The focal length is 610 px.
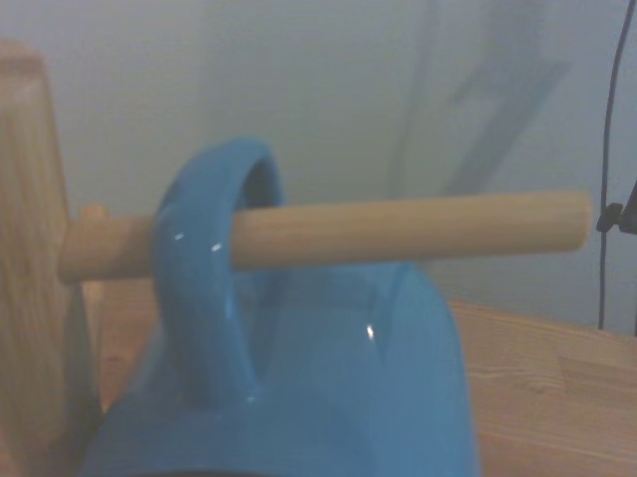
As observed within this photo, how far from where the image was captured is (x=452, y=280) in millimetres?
897

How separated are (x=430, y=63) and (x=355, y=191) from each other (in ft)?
0.64

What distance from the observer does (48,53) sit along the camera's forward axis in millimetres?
769

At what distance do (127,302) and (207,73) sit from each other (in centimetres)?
37.7

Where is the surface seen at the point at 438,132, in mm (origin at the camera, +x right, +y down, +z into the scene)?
(154, -138, 775)

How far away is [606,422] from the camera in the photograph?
0.47 meters

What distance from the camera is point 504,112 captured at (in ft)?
2.47

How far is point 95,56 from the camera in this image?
0.76m

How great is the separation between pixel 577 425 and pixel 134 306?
34.8 cm

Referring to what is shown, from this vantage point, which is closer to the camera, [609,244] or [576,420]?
[576,420]

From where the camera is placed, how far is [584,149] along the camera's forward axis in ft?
2.52

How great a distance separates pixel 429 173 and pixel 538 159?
5.37 inches

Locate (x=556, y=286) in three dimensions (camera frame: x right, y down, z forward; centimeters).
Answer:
(34.4, 6.5, 88.2)

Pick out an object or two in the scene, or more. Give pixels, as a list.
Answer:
- peg [397,229]

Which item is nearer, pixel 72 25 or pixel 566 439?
pixel 566 439

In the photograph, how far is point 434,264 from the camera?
88.6 cm

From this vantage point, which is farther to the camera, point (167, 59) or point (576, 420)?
point (167, 59)

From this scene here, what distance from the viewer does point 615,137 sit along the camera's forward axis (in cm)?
75.2
